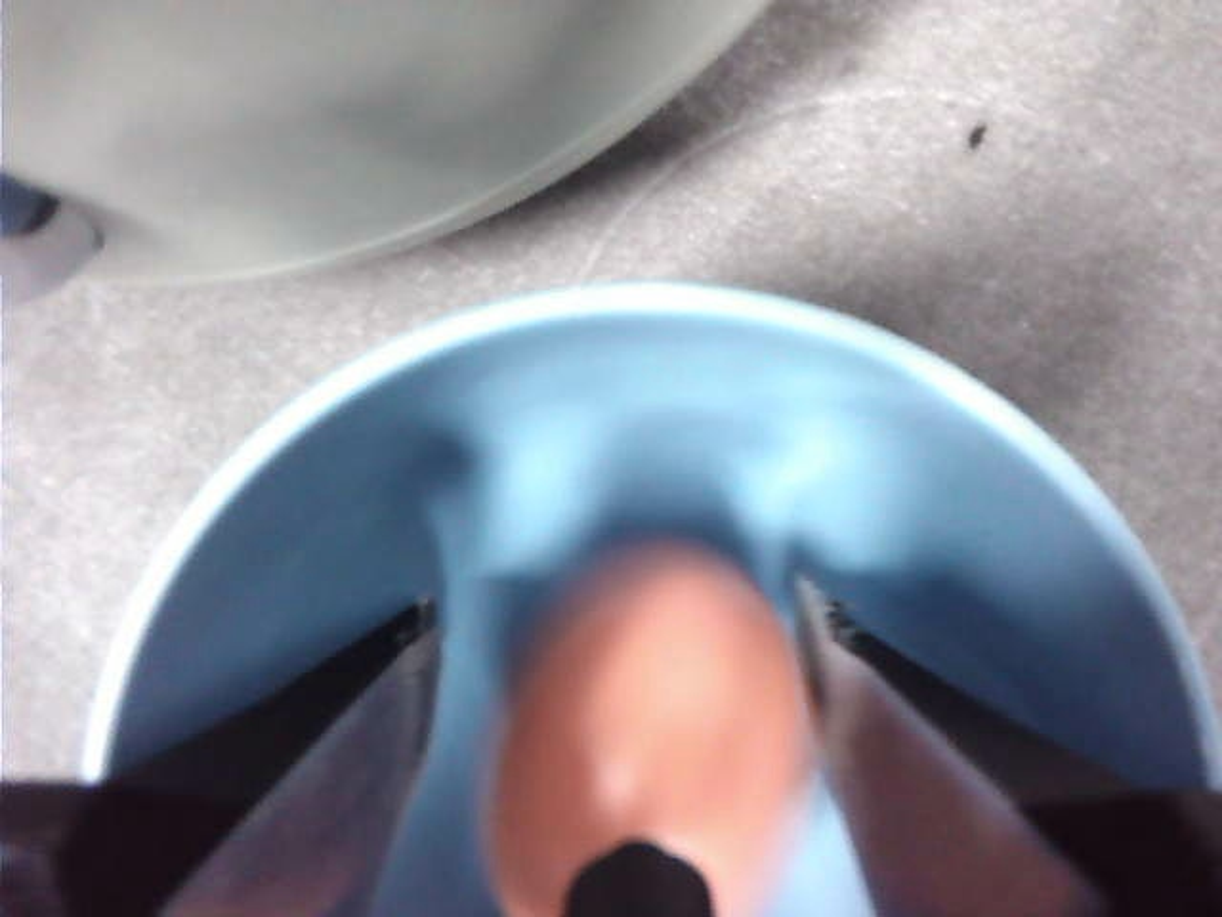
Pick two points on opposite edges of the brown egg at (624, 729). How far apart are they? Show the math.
True span ≈ 4.2 cm
Opposite edges: (506, 729), (808, 729)
Span in the image = 808 - 506 = 302 px
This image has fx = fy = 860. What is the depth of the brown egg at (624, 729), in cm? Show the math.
Distance = focal length · true span / span in the image = 860 · 4.2 / 302 = 12.0 cm
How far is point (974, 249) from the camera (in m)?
0.145
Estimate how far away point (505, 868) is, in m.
0.116
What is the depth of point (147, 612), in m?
0.108
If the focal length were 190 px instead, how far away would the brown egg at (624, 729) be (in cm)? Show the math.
Distance = focal length · true span / span in the image = 190 · 4.2 / 302 = 2.6 cm
